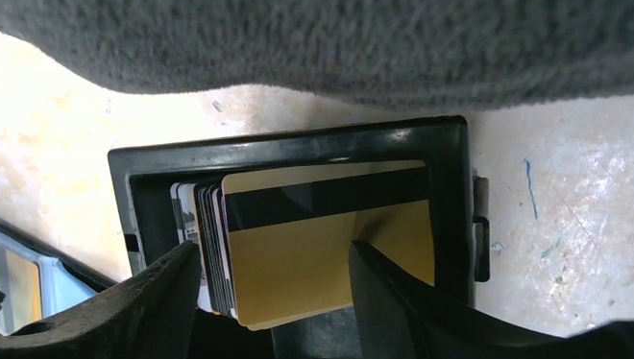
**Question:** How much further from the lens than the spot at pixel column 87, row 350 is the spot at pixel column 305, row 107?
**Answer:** 0.137 meters

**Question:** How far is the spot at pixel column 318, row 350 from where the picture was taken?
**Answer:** 0.215 meters

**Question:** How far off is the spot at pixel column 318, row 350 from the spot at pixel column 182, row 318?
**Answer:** 0.118 meters

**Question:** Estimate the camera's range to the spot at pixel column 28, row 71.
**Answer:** 0.261 meters

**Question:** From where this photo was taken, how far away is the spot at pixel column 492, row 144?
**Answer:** 0.171 meters

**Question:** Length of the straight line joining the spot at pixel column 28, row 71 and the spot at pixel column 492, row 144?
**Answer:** 0.282 meters

